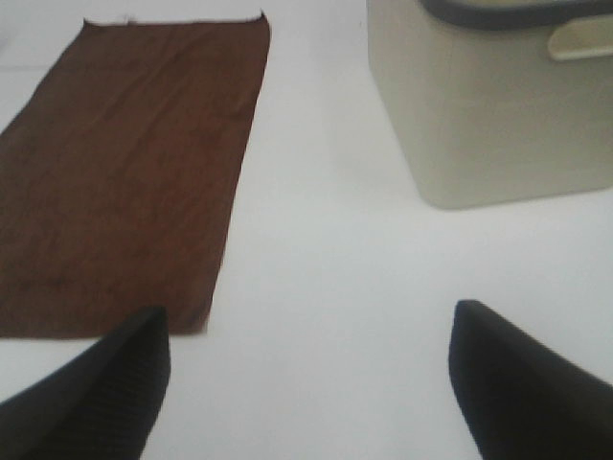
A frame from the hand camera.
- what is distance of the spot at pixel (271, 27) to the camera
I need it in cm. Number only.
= 77.1
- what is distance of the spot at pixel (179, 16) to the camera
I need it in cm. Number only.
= 79.6
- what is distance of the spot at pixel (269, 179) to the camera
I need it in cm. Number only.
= 53.3
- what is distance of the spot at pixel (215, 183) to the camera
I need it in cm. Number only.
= 52.8
